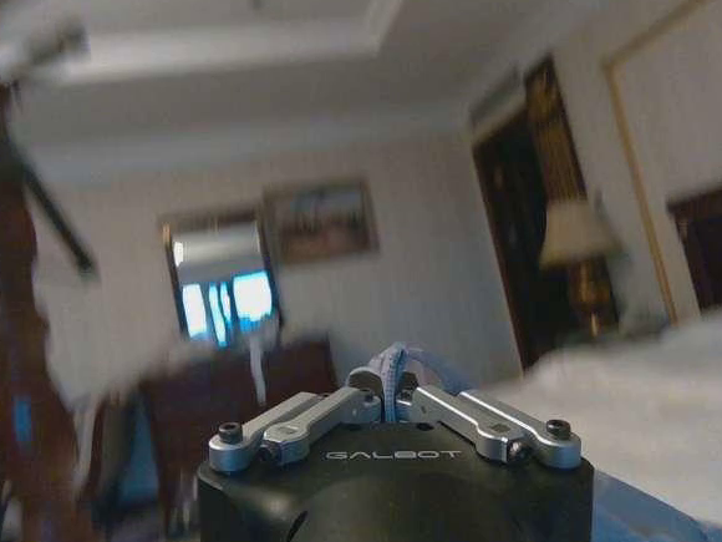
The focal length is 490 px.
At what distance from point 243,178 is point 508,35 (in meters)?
2.081

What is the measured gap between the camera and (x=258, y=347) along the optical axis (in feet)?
10.017

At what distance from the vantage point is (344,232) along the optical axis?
12.468ft

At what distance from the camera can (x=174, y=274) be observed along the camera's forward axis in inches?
135.21

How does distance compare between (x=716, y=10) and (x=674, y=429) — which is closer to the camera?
(x=674, y=429)

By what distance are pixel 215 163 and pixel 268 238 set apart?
681 millimetres

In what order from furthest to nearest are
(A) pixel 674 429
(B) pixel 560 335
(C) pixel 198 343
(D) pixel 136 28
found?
(B) pixel 560 335
(C) pixel 198 343
(D) pixel 136 28
(A) pixel 674 429

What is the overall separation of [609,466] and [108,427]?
255.9 cm

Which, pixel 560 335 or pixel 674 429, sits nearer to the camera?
pixel 674 429

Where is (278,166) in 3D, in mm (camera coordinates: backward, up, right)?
(-3741, 802, -634)

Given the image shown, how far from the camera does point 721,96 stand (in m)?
2.062

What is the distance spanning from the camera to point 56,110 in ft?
9.270

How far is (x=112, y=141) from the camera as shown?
11.151 ft

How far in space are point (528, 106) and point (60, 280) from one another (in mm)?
3374

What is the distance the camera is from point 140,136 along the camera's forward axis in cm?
343.1

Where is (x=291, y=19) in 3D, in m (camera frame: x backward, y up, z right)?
(-2.685, 1.392, -0.382)

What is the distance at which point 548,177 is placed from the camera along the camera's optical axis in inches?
126.16

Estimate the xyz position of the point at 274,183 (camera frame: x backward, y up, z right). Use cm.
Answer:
(-372.0, 66.4, -65.9)

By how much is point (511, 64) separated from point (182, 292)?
109.34 inches

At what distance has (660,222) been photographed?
2462 millimetres

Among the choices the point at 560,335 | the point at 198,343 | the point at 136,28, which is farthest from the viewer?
the point at 560,335

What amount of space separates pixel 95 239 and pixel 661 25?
354.4 centimetres

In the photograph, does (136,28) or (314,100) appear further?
(314,100)
